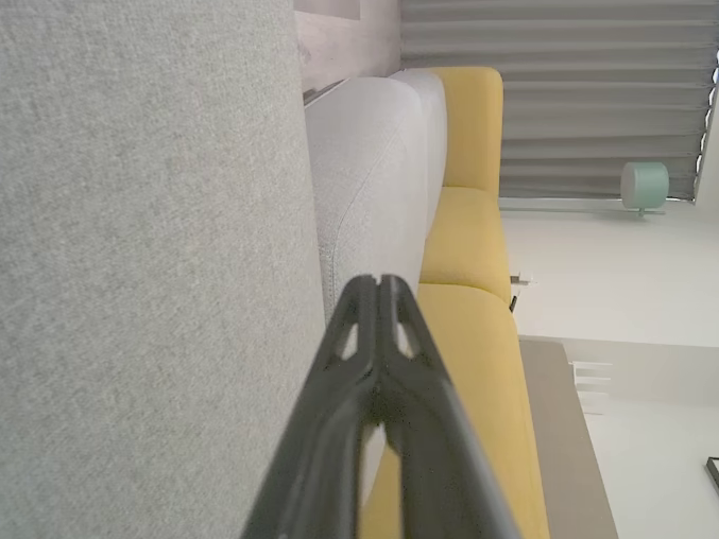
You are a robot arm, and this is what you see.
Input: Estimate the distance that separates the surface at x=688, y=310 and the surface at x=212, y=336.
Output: I get 2427 millimetres.
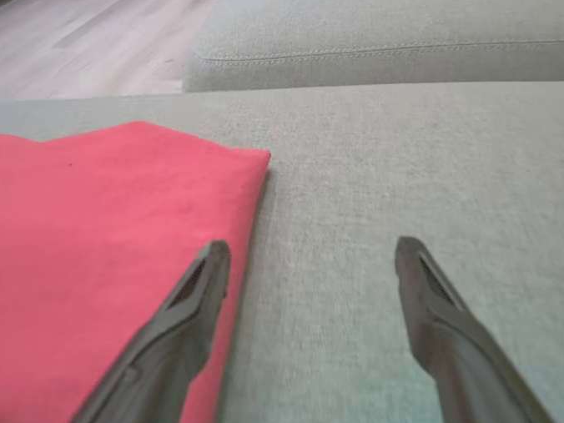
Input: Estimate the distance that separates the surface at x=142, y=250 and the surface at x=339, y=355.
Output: I get 84 millimetres.
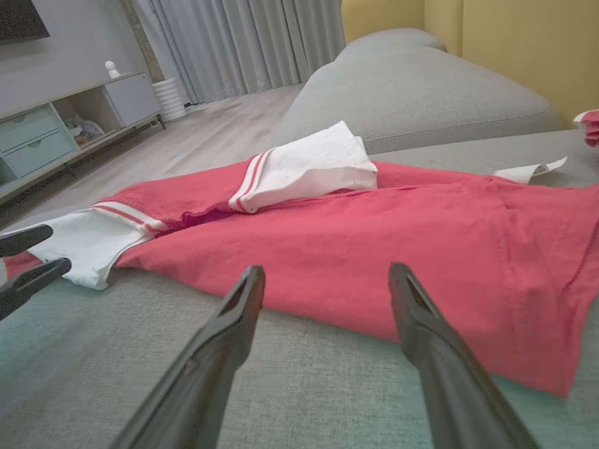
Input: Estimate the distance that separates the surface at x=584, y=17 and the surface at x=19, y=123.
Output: I get 2460 millimetres.
